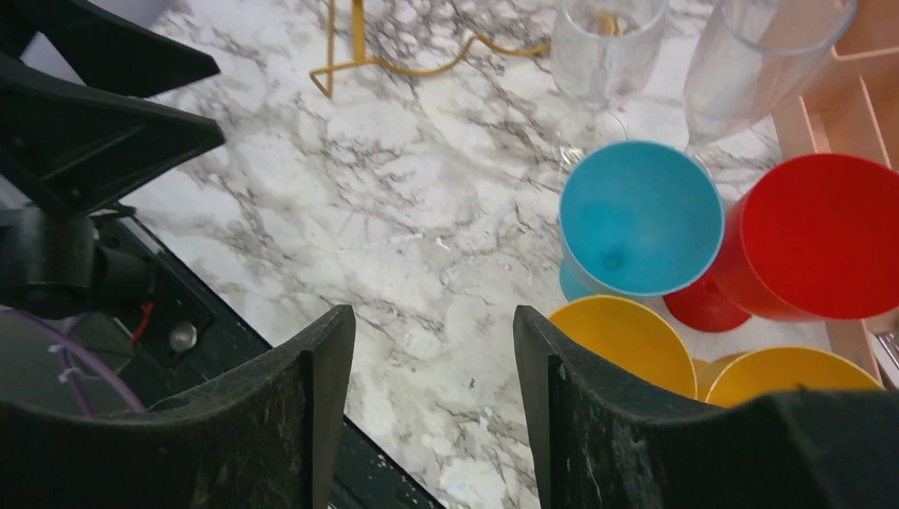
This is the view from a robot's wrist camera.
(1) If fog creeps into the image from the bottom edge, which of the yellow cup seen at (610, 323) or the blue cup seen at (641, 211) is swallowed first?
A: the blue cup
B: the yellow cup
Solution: B
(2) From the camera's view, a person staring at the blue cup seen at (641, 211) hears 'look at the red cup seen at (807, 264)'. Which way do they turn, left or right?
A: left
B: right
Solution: B
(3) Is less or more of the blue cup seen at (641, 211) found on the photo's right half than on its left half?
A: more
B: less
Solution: A
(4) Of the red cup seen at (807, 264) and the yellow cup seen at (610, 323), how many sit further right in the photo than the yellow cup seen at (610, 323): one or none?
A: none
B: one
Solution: B
